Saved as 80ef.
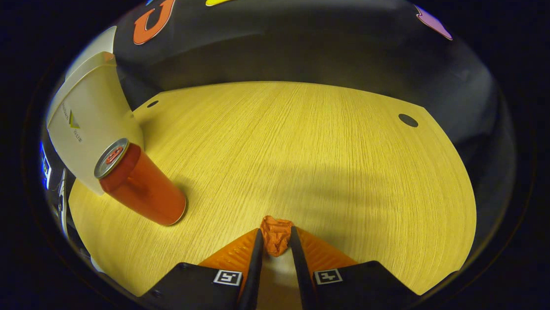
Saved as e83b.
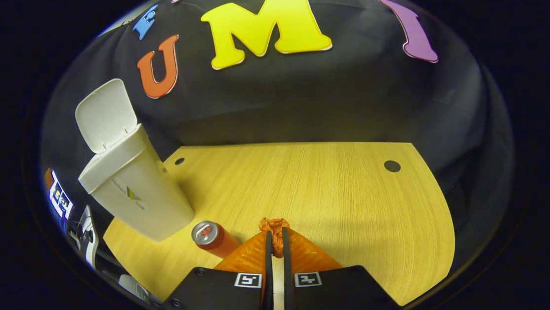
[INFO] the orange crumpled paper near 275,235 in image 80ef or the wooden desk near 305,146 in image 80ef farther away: wooden desk
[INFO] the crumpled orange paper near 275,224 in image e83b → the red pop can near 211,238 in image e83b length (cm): 12.4
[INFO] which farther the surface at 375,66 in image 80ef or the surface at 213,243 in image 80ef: surface at 375,66 in image 80ef
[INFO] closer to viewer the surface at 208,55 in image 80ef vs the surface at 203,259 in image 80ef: surface at 203,259 in image 80ef
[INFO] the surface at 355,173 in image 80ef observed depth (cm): 18.0
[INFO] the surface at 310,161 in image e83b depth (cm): 46.5
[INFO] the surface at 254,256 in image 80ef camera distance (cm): 8.7
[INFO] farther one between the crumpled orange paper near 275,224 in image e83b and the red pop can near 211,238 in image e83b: red pop can
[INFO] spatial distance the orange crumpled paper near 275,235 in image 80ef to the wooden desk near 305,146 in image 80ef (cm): 13.9
